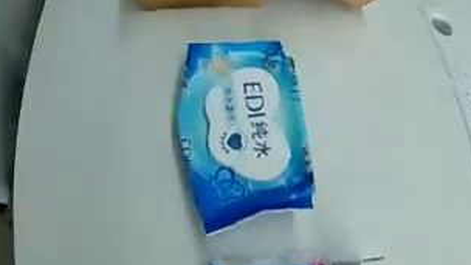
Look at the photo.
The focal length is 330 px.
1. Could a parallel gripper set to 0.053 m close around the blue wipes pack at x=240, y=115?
No
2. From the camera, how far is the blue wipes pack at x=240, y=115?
0.305 m
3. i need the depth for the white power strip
0.440 m
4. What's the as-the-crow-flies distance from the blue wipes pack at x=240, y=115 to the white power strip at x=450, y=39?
0.377 m
